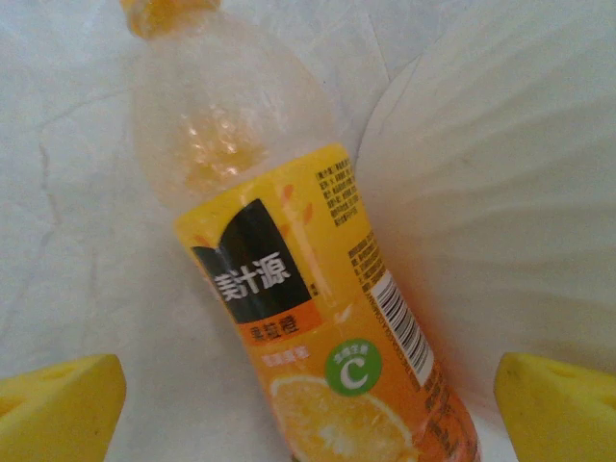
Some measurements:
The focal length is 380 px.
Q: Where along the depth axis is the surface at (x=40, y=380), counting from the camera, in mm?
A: 75
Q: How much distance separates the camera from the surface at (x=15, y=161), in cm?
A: 12.9
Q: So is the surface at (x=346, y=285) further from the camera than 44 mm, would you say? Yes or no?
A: yes
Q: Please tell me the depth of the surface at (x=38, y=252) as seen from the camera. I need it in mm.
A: 129
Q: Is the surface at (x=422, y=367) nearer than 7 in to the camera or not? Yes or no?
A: yes
